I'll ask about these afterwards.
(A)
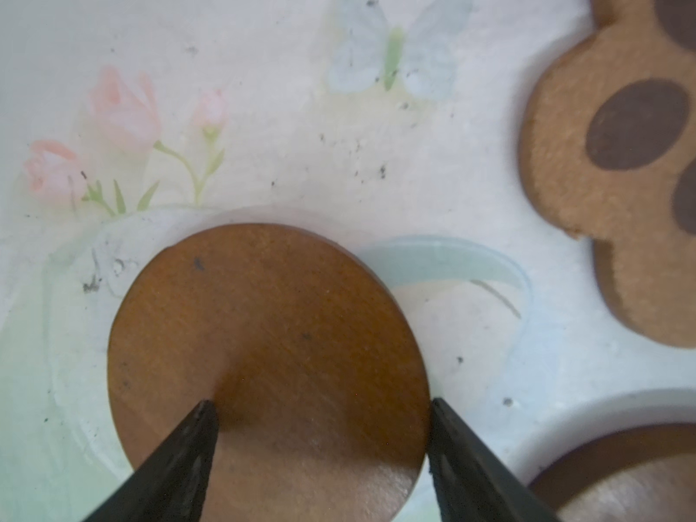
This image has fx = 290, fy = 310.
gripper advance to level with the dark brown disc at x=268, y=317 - 0.012 meters
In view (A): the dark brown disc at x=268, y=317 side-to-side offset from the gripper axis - left 0.016 meters
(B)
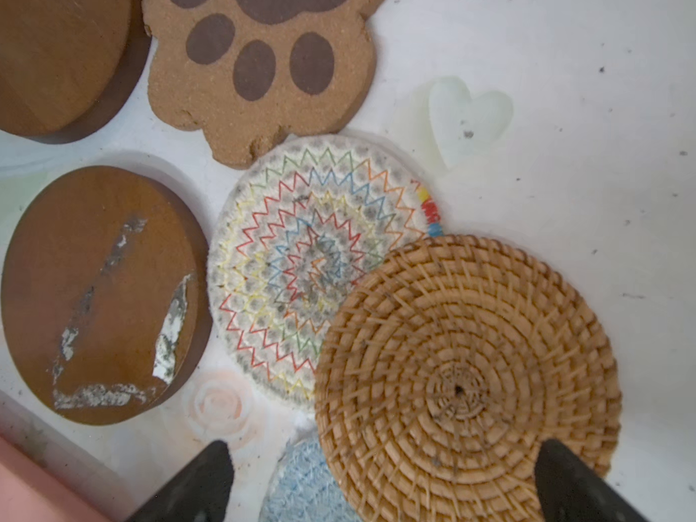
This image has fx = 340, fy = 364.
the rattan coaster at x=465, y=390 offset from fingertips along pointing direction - 0.028 meters
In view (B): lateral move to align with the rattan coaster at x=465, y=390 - right 0.031 meters
